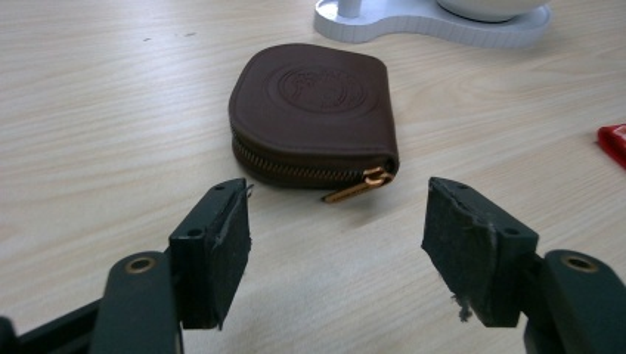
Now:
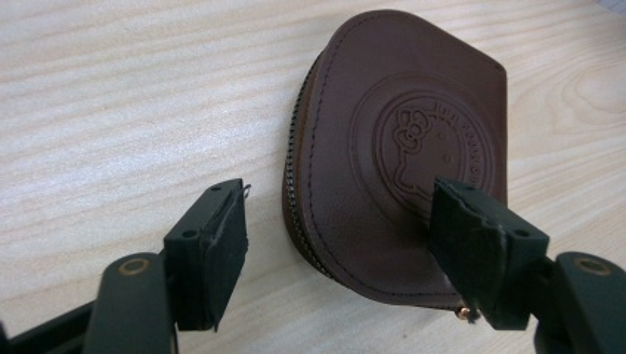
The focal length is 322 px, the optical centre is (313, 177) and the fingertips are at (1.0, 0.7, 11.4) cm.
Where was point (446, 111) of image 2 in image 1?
[332, 72]
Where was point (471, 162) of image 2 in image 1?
[352, 91]
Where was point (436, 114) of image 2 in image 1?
[324, 73]
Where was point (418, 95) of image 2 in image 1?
[310, 66]
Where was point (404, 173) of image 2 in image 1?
[304, 97]
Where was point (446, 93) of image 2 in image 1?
[332, 66]
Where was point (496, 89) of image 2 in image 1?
[374, 65]
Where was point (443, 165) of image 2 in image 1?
[331, 92]
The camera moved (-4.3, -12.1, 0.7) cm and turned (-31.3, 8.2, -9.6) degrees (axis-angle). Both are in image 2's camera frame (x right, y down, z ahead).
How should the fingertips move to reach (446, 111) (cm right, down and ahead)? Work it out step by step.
Match in image 1: (332, 72)
Lens distortion: small
Corrected for the turn = (332, 72) rotated by (31.3, -8.2, 9.6) degrees = (327, -193)
Shift in y = -193 - 111 = -304 px
Pixels from centre = -193 - 177 = -370 px
Depth = (focal length * move down - pixels from centre * move ahead) / shift = (322 * (-12.1) - (-370) * 0.7) / (-304) = (-3896.2 - (-259)) / (-304) = -3637.2 / (-304) = 12.0 cm
Right of the camera = (x - centre x) * depth / focal length = (446 - 313) * 12.0 / 322 = 5.0 cm
Down from the camera = (y - centre y) * depth / focal length = (111 - 177) * 12.0 / 322 = -2.5 cm
From the fingertips = (right, down, depth) - fingertips = (5.0, -2.5, 12.0) - (1.0, 0.7, 11.4) = (4.0, -3.2, 0.6) cm
Is that point where the fingertips would close? no
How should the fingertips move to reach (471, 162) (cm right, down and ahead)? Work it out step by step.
Match in image 1: (352, 91)
Lens distortion: small
Corrected for the turn = (352, 91) rotated by (31.3, -8.2, 9.6) degrees = (348, -147)
Shift in y = -147 - 162 = -309 px
Pixels from centre = -147 - 177 = -324 px
Depth = (focal length * move down - pixels from centre * move ahead) / shift = (322 * (-12.1) - (-324) * 0.7) / (-309) = (-3896.2 - (-226.8)) / (-309) = -3669.4 / (-309) = 11.9 cm
Right of the camera = (x - centre x) * depth / focal length = (471 - 313) * 11.9 / 322 = 5.8 cm
Down from the camera = (y - centre y) * depth / focal length = (162 - 177) * 11.9 / 322 = -0.6 cm
From the fingertips = (right, down, depth) - fingertips = (5.8, -0.6, 11.9) - (1.0, 0.7, 11.4) = (4.8, -1.3, 0.5) cm
Is that point where the fingertips would close? maybe
